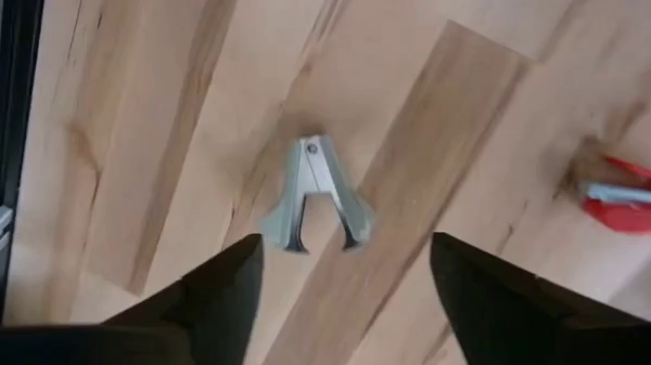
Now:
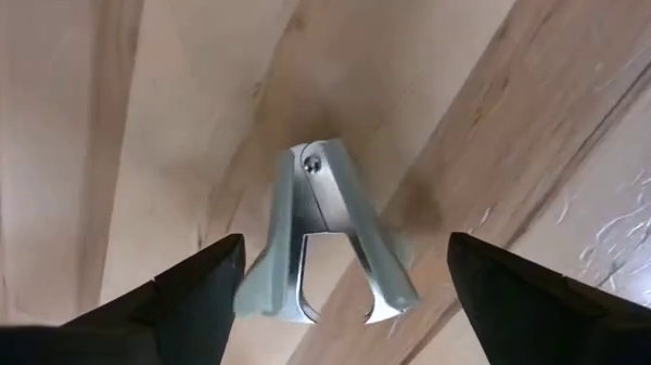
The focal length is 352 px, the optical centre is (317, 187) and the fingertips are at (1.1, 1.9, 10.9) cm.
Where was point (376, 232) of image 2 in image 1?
[351, 197]
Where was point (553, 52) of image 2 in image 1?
[451, 89]
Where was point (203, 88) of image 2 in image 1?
[247, 104]
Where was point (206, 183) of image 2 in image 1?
[242, 168]
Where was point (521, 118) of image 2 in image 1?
[438, 126]
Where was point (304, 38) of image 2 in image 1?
[310, 77]
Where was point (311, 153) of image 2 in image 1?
[312, 143]
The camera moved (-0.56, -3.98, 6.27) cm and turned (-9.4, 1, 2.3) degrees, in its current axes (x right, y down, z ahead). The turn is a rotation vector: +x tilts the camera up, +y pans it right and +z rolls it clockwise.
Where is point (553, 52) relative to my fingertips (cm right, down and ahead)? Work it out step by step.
In image 1: (451, 89)
Lens distortion: small
Without the rotation = (451, 89) rotated by (9.4, -1, -2.3) degrees = (447, 18)
Disparity in x = 447 − 553 = -106 px
Pixels from centre = 447 − 317 = 130 px
Depth = (focal length × move right − pixels from centre × move ahead) / disparity = (352 × (-0.56) − 130 × 6.27) / (-106) = (-197.12 − 815.1) / (-106) = -1012.22 / (-106) = 9.5 cm
Right of the camera = (x − centre x) × depth / focal length = (553 − 317) × 9.5 / 352 = 6.4 cm
Down from the camera = (y − centre y) × depth / focal length = (52 − 187) × 9.5 / 352 = -3.6 cm
Offset = (right, down, depth) − fingertips = (6.4, -3.6, 9.5) − (1.1, 1.9, 10.9) = (5.3, -5.5, -1.4) cm
Between the fingers? no
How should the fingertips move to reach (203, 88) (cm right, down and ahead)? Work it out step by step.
In image 1: (247, 104)
Lens distortion: small
Without the rotation = (247, 104) rotated by (9.4, -1, -2.3) degrees = (232, 43)
Disparity in y = 43 − 88 = -45 px
Pixels from centre = 43 − 187 = -144 px
Depth = (focal length × move down − pixels from centre × move ahead) / disparity = (352 × (-3.98) − (-144) × 6.27) / (-45) = (-1400.96 − (-902.88)) / (-45) = -498.08 / (-45) = 11.1 cm
Right of the camera = (x − centre x) × depth / focal length = (203 − 317) × 11.1 / 352 = -3.6 cm
Down from the camera = (y − centre y) × depth / focal length = (88 − 187) × 11.1 / 352 = -3.1 cm
Offset = (right, down, depth) − fingertips = (-3.6, -3.1, 11.1) − (1.1, 1.9, 10.9) = (-4.7, -5.0, 0.2) cm
Between the fingers? no
